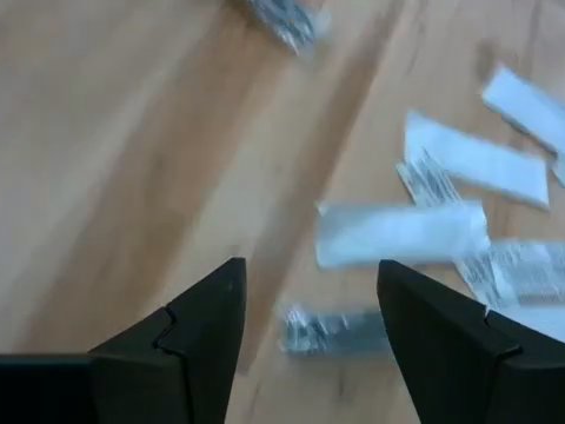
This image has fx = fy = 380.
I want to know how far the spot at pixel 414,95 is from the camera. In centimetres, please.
21.2 centimetres

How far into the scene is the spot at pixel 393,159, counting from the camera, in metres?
0.193 metres

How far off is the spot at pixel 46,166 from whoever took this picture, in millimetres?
144 millimetres

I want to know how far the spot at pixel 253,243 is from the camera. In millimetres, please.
158 millimetres

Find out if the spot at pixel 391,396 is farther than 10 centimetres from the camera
yes

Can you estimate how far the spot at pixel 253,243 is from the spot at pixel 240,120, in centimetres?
5.8 centimetres

